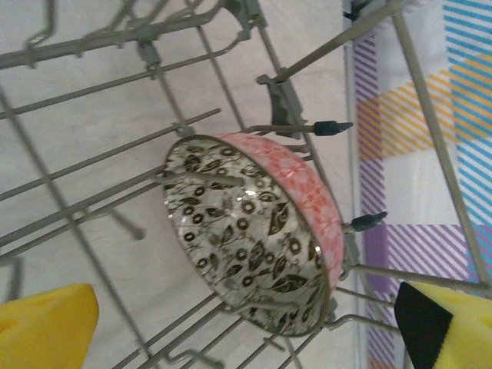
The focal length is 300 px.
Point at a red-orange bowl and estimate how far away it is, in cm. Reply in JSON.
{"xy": [254, 231], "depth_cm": 21.0}
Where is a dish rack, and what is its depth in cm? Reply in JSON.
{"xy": [280, 92], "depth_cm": 19.8}
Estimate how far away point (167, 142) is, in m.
0.239
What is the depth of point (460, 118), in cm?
32.2
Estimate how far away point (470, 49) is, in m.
0.316
